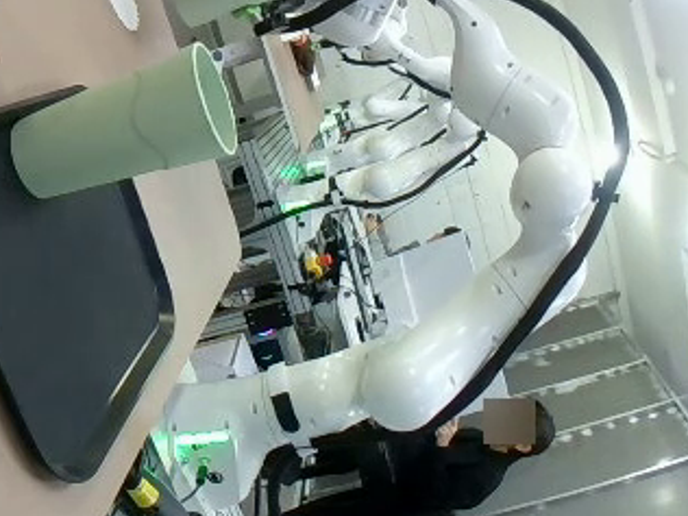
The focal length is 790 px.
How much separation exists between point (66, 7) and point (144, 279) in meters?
0.287

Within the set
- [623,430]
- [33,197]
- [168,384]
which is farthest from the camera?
[623,430]

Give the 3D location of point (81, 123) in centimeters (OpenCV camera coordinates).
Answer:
(-18.7, -9.8, 54.0)

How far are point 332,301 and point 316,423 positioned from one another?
5.512 ft

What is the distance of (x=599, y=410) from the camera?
4.846m

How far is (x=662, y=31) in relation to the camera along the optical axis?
3871 millimetres

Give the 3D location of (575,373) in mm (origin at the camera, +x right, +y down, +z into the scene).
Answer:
(1648, 803, 5398)

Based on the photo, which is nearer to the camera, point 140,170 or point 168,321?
point 140,170

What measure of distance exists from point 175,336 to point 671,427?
14.106 feet

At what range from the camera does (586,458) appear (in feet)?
14.479

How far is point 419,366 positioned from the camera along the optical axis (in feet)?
3.277

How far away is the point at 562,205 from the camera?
99.8cm

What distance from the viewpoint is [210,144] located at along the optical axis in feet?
1.791

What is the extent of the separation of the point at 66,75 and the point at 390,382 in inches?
21.79

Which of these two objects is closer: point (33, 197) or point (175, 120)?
point (175, 120)

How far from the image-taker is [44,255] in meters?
0.573

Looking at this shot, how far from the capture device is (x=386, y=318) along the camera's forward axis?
9.109 ft

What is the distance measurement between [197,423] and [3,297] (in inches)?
23.52

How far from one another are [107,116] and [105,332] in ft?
0.656

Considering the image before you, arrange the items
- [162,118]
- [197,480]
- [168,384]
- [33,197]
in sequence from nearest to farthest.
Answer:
1. [162,118]
2. [33,197]
3. [168,384]
4. [197,480]

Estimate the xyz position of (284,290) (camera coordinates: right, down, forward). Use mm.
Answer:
(-193, 105, 2559)

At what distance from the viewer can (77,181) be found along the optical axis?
0.564 metres

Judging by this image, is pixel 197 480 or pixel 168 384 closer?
pixel 168 384
